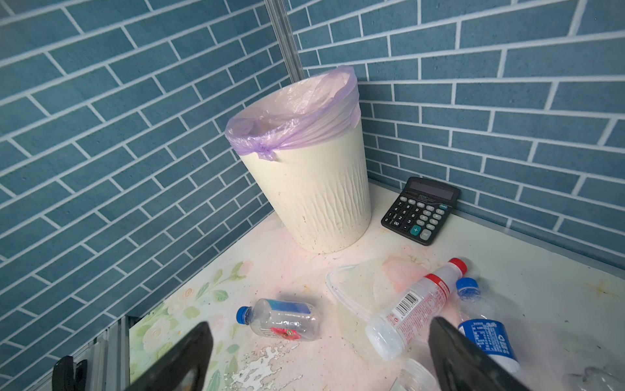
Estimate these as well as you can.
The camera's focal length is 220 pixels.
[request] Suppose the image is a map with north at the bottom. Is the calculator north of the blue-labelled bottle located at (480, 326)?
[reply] No.
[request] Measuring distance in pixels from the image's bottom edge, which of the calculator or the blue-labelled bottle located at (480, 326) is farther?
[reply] The calculator.
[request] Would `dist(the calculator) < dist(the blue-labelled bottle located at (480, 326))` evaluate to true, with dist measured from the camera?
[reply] No.
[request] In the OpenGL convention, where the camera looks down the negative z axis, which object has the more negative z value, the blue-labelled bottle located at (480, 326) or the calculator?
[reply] The calculator.
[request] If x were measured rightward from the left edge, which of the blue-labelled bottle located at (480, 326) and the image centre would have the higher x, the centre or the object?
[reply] The object.
